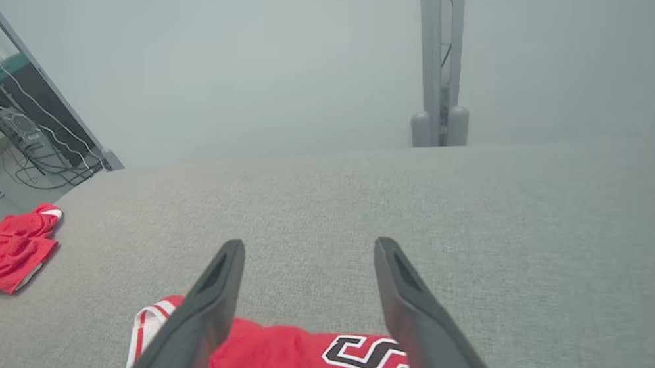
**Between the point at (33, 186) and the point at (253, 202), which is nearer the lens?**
The point at (253, 202).

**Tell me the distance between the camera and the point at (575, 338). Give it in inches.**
7.9 in.

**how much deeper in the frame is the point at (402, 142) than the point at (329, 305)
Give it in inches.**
20.9 in.

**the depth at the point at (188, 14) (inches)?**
27.3 in.

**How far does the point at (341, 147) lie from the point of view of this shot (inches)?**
32.4 in.

